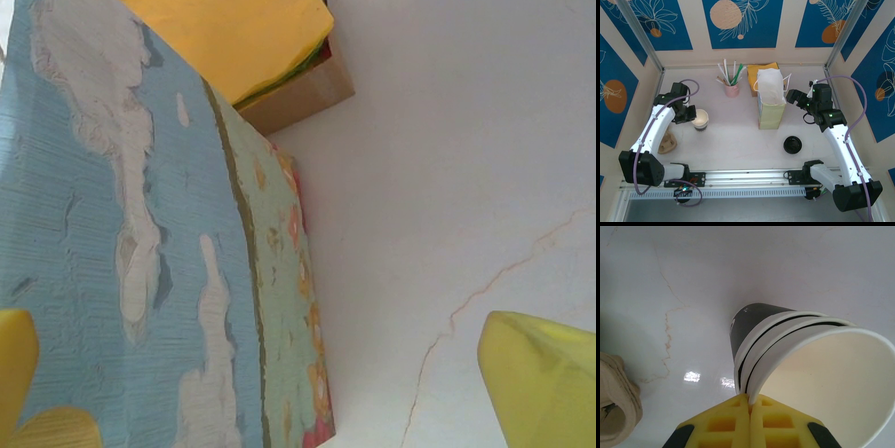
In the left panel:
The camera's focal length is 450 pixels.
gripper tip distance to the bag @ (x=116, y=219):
7.6 centimeters
